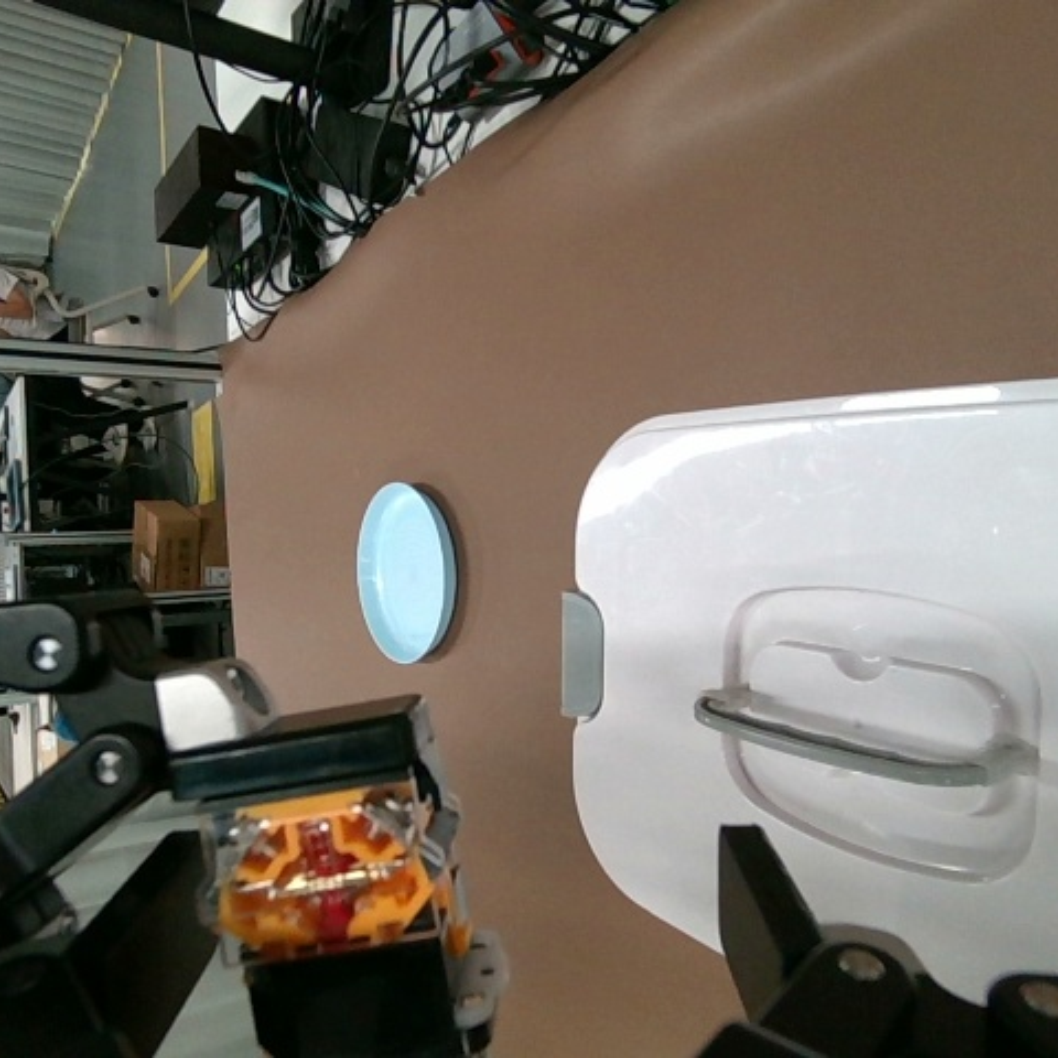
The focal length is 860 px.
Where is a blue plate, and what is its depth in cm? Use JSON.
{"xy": [408, 574], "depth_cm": 88.3}
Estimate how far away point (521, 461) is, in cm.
73.7
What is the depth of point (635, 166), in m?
0.612
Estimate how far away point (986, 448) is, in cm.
27.5
